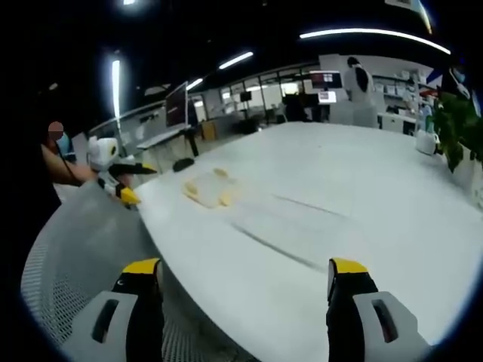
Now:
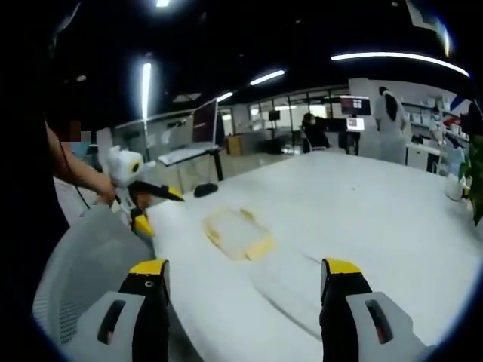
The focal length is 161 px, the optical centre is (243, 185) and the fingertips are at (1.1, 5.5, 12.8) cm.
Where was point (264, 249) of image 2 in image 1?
[238, 196]
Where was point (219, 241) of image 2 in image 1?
[196, 196]
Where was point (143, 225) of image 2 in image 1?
[128, 195]
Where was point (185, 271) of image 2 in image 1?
[168, 224]
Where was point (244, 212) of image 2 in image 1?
[218, 171]
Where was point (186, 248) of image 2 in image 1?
[167, 208]
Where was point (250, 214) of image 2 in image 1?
[223, 172]
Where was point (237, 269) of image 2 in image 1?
[214, 215]
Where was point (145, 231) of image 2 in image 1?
[131, 199]
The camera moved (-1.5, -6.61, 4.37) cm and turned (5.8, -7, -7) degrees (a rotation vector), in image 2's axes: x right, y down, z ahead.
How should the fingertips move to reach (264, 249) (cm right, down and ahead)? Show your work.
In image 1: (238, 196)
Lens distortion: too large to triangulate
Estimated depth ≈ 29.2 cm
Right of the camera ≈ 4.0 cm
Down from the camera ≈ 12.3 cm
Offset = (right, down, depth) - fingertips = (4.0, 12.3, 29.2) - (1.1, 5.5, 12.8) = (2.9, 6.8, 16.4) cm
Between the fingers? no
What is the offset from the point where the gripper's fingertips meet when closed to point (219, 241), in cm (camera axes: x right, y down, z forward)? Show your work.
In image 1: (196, 196)
Lens distortion: too large to triangulate
Estimated depth ≈ 32.2 cm
Right of the camera ≈ -5.2 cm
Down from the camera ≈ 11.8 cm
Offset = (right, down, depth) - fingertips = (-5.2, 11.8, 32.2) - (1.1, 5.5, 12.8) = (-6.3, 6.3, 19.4) cm
Between the fingers? no
